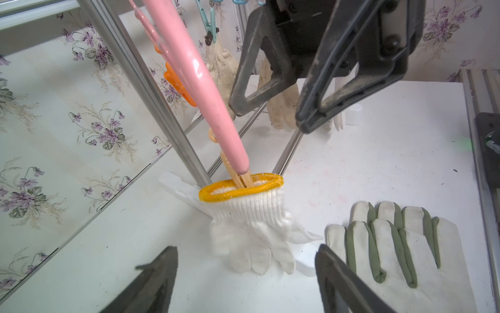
**Question:** Out of the yellow cuff located at (273, 180) and the white knitted glove located at (223, 64), which is farther from where the gripper's fingertips are?
**Answer:** The white knitted glove.

**Question:** From where the camera sits, is the white knitted glove located at (223, 64) farther or closer than the off-white canvas glove located at (400, 249)?
**Answer:** Farther.

**Question:** Against the yellow cuff located at (273, 180), is the off-white canvas glove located at (400, 249) positioned right or left in this shot?
**Answer:** Right.

**Question:** To get to the yellow cuff located at (273, 180), does the off-white canvas glove located at (400, 249) need to travel up or down in the frame?
**Answer:** Up.

